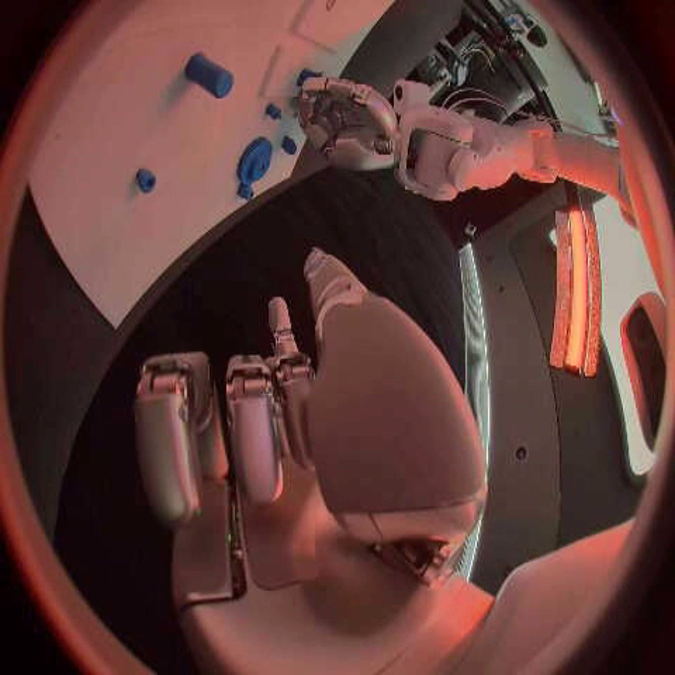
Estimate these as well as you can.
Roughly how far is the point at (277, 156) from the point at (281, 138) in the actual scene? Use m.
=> Roughly 0.034 m.
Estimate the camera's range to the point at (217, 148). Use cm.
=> Roughly 14.4 cm.
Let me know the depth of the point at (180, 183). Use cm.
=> Roughly 13.2 cm.
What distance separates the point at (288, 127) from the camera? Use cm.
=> Roughly 22.2 cm.
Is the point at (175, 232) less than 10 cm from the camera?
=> No.
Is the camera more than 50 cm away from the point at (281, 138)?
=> No.
